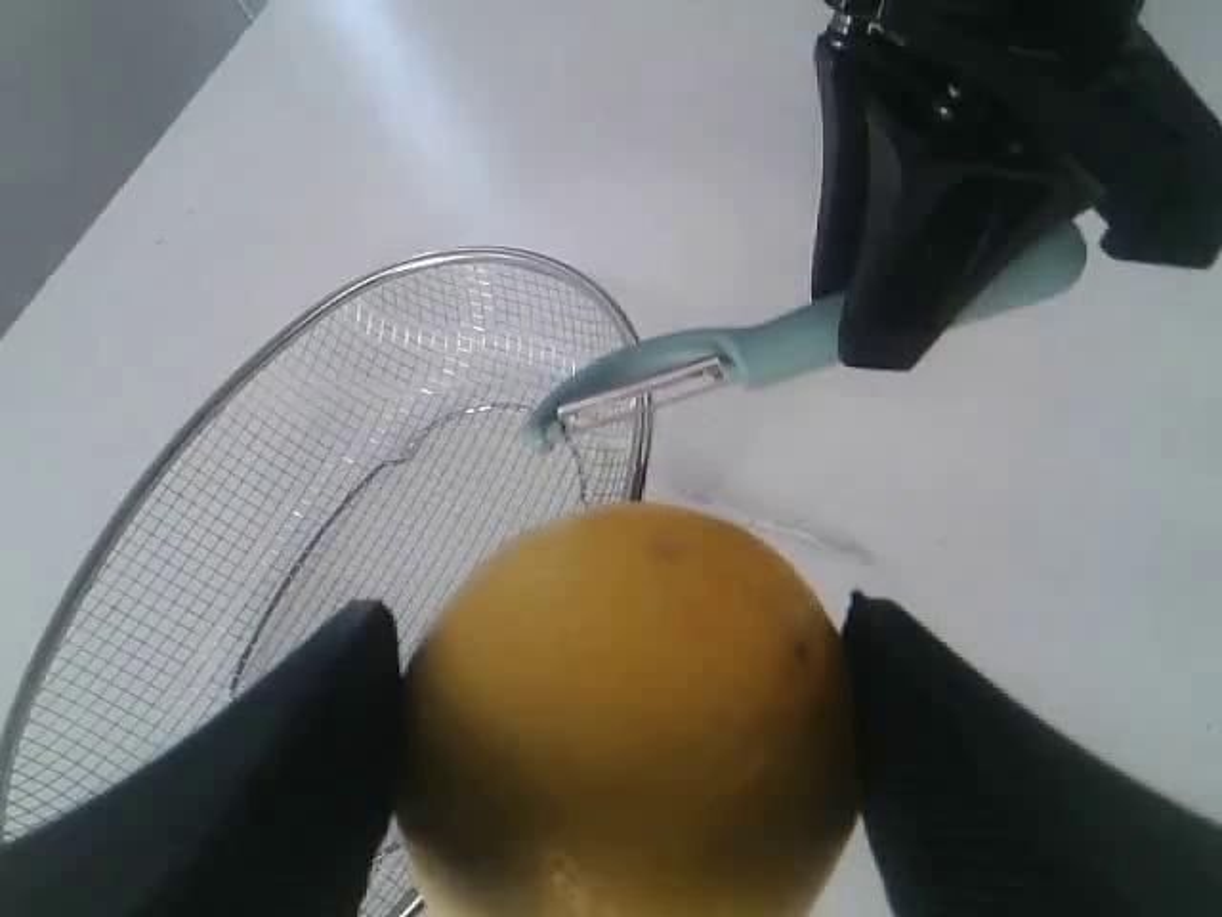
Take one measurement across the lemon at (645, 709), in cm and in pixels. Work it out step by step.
Real size ≈ 5.0 cm
Edges: (409, 709), (850, 709)
Size in pixels = 850 - 409 = 441 px
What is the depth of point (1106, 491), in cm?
34.2
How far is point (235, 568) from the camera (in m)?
0.416
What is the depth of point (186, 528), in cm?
40.8
